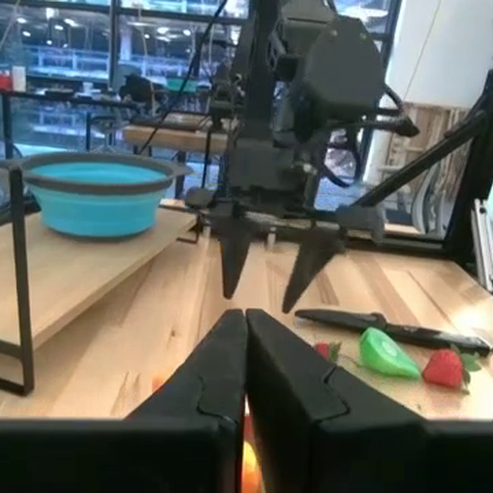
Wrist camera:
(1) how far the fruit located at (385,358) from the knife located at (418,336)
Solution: 8.7 cm
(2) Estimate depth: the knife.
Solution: 47.8 cm
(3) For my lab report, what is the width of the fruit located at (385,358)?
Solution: 3.3 cm
